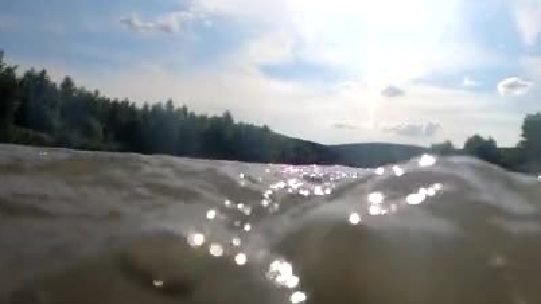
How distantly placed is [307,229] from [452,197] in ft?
1.72

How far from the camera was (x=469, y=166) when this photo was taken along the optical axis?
2249 mm

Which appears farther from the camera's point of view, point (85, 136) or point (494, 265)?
point (85, 136)

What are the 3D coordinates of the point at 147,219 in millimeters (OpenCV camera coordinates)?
(-385, 213, 1884)

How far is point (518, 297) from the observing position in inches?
57.6

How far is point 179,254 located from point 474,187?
3.40ft

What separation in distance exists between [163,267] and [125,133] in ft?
186

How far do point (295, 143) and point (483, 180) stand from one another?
5797 centimetres

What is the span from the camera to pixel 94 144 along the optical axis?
45236 mm

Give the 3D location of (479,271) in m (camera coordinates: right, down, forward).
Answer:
(0.55, 0.31, 1.54)

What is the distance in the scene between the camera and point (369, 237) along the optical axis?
1.66 m

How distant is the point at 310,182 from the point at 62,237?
3.91 ft

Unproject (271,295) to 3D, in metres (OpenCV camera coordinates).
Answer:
(0.00, 0.35, 1.44)

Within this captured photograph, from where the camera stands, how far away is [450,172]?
2160 mm

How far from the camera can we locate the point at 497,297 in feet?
4.79

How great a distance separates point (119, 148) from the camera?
169 feet

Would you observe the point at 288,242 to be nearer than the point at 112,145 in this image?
Yes

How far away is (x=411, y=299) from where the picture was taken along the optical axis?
4.73 ft

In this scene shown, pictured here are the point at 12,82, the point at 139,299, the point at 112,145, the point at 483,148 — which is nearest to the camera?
the point at 139,299

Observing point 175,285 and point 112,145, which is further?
point 112,145

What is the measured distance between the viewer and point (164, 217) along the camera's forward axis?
75.8 inches

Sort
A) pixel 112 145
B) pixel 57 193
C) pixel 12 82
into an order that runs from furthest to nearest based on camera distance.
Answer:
pixel 112 145 > pixel 12 82 > pixel 57 193

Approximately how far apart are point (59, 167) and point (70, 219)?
692 mm
